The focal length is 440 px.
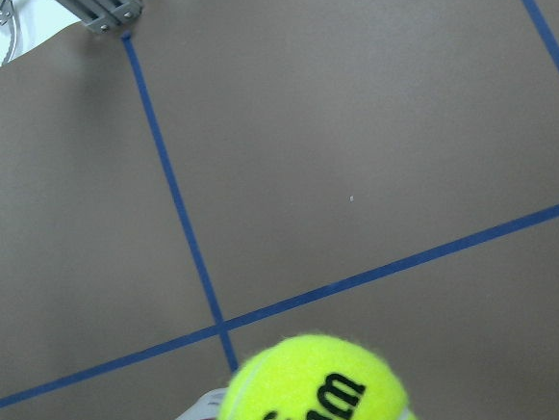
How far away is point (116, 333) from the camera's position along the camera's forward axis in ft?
1.601

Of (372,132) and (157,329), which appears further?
(157,329)

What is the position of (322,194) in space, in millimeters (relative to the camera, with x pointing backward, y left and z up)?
(-446, -43, 16)

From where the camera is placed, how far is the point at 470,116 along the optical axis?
1.373ft

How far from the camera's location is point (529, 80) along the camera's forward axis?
40.9 centimetres

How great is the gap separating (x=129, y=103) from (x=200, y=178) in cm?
13.0

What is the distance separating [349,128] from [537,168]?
17.4 centimetres

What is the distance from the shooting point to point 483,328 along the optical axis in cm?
39.8

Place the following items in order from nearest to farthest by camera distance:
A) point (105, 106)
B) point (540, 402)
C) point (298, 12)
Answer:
point (540, 402) → point (298, 12) → point (105, 106)

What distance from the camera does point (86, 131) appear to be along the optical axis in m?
0.524

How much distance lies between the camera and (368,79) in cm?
44.6

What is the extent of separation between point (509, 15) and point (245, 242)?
13.27 inches

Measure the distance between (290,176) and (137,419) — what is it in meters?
0.303

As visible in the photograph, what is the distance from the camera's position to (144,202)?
1.625 feet

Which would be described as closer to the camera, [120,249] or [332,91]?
[332,91]

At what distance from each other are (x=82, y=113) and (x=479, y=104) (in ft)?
1.440

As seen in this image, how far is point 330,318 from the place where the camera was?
0.432 metres

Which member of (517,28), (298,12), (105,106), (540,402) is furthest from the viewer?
(105,106)

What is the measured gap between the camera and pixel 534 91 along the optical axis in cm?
40.7

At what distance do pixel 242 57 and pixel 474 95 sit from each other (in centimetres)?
24.1

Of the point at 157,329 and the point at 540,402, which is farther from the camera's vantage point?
the point at 157,329

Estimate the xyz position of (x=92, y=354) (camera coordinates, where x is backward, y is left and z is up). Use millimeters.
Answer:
(-493, 206, -160)

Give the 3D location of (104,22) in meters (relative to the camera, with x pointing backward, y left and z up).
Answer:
(-0.515, 0.205, 0.220)
